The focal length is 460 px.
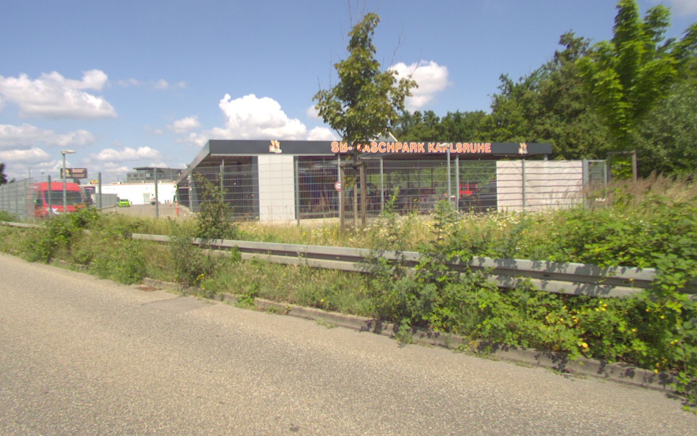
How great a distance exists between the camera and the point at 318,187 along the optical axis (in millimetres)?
12727

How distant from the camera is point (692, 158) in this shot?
891 inches

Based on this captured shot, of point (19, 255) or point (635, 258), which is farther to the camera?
point (19, 255)

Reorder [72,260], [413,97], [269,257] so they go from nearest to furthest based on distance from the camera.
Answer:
[269,257] → [413,97] → [72,260]

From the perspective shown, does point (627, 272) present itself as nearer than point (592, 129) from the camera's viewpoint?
Yes

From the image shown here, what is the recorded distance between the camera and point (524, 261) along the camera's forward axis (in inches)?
195

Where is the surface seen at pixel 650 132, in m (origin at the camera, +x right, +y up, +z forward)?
(14.39, 4.00, 23.26)

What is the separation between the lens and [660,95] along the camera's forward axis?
1086 centimetres

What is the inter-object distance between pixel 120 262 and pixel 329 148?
49.4 feet

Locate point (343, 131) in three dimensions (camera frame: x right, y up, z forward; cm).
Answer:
(-11, 173, 952)

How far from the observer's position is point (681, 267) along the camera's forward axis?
4097 mm

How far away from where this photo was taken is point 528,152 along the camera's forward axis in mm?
27272

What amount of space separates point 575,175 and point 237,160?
16373 mm

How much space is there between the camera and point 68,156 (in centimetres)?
1627

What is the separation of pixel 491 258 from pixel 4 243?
51.9 ft

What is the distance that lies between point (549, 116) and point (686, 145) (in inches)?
495

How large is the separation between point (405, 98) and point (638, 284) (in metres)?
5.95

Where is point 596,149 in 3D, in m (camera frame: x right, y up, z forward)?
(15.60, 4.24, 30.51)

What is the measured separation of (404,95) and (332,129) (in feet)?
5.15

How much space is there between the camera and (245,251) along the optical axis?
296 inches

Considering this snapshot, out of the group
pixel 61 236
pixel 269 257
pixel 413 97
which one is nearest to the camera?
pixel 269 257

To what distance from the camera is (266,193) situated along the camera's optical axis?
2141 centimetres

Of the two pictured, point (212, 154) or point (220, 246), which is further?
point (212, 154)
